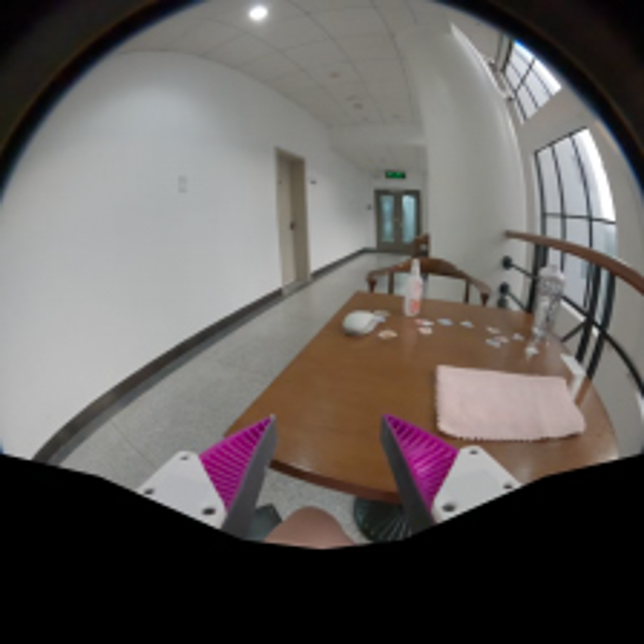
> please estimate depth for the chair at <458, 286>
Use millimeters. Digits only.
1737
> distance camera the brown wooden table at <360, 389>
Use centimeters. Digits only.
38.9
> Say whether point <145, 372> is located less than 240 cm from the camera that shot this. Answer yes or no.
yes
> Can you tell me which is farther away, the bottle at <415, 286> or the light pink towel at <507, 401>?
bottle
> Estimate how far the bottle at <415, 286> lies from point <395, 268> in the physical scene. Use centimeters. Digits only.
73.0
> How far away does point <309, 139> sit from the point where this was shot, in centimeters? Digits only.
355.7
